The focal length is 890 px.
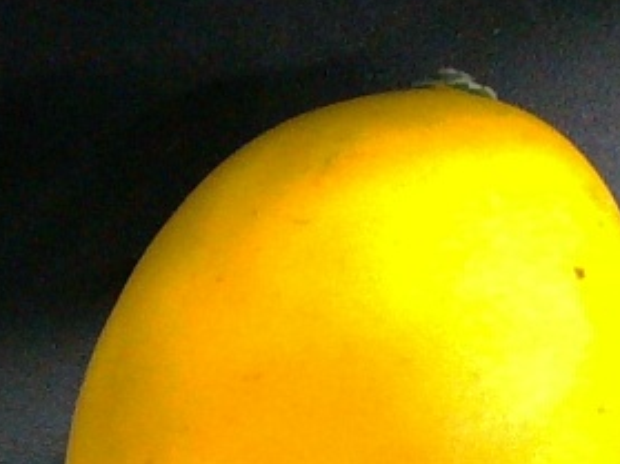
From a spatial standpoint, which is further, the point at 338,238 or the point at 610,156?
the point at 610,156

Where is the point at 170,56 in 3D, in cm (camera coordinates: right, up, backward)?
(-1.9, 2.3, -12.3)

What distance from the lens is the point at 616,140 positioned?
132 mm

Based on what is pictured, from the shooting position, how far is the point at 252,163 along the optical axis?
0.083 metres

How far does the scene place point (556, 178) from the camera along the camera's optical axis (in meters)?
0.080

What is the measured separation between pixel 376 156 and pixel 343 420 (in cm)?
2.4

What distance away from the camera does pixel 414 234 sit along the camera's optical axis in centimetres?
7.4

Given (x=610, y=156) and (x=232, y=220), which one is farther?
(x=610, y=156)

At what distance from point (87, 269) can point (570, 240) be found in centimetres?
6.5

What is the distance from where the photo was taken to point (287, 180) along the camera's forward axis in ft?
0.257

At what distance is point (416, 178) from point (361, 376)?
1.8 centimetres

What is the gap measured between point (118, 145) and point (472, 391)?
0.223 feet

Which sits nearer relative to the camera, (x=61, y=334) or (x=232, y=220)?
(x=232, y=220)

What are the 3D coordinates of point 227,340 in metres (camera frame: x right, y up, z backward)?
(-0.007, -0.009, -0.072)

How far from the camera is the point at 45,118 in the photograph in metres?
0.119

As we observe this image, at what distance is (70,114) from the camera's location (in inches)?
4.71

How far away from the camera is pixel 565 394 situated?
0.231 feet

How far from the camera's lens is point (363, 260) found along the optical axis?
73 mm

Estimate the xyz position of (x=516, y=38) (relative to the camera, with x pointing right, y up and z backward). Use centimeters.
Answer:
(3.0, 2.7, -13.2)

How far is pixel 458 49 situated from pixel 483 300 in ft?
0.220

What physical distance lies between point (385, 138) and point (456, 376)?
23 mm
